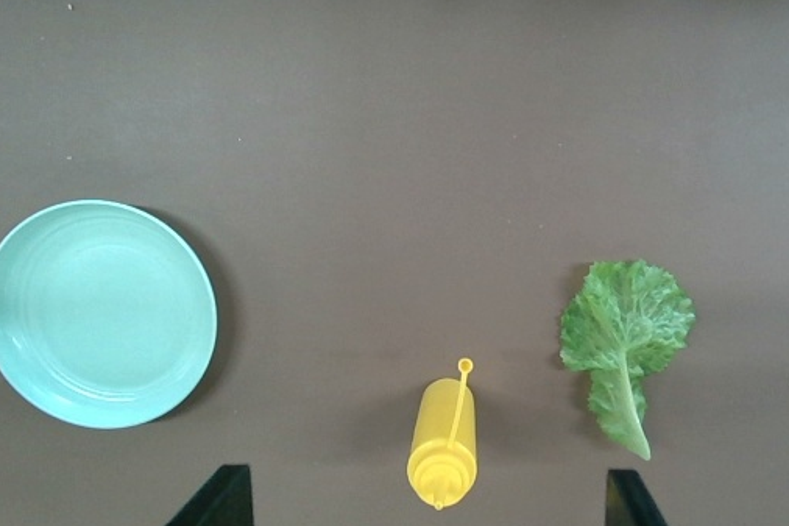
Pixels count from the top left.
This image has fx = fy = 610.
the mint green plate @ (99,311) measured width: 0.200 m
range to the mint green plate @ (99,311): 0.530 m
